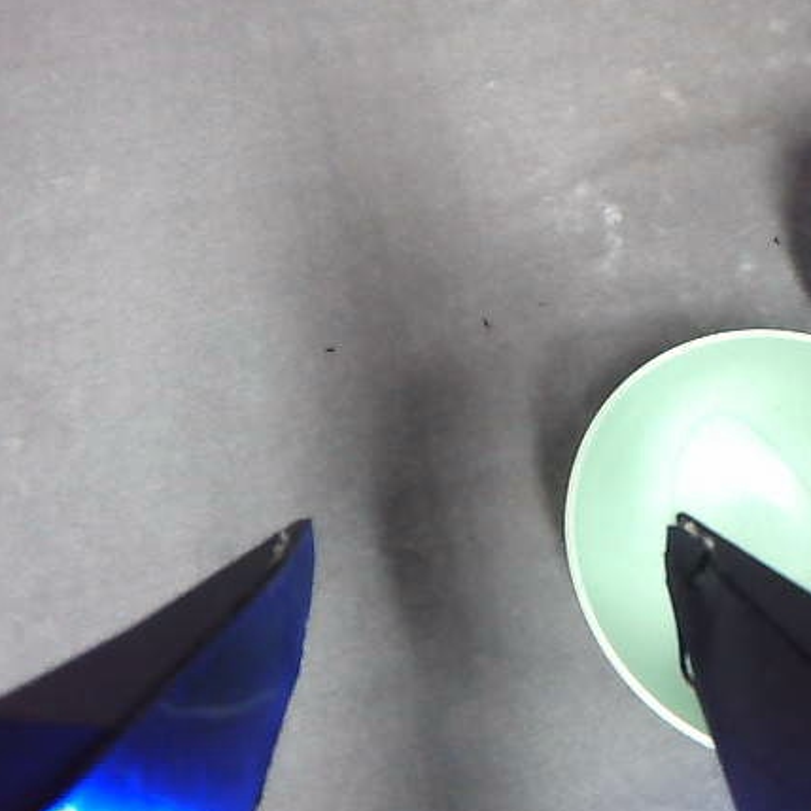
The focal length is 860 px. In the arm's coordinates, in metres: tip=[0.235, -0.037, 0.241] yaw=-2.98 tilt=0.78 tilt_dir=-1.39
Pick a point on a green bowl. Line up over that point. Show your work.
Green bowl: at (783, 437)
Going straight down, the gripper lands at: (507, 678)
Error right in the picture ≈ 0.115 m
Error up in the picture ≈ 0.091 m
Picture right, in the arm's axes = (cos(yaw), sin(yaw)) = (cos(-2.98), sin(-2.98)) = (-0.987, -0.161)
Picture up, in the arm's axes = (-sin(yaw), cos(yaw)) = (0.161, -0.987)
Move = error right × picture right + error up × picture up = 0.115 × (-0.987, -0.161) + 0.091 × (0.161, -0.987) = (-0.099, -0.108) m
Target = tip + move = (0.235, -0.037) + (-0.099, -0.108) = (0.136, -0.145) m
Distance to move = √((-0.099)² + (-0.108)²) = 0.147 m
Lined up to begin with (within 0.02 m)? 0.147 ≥ 0.02, so no
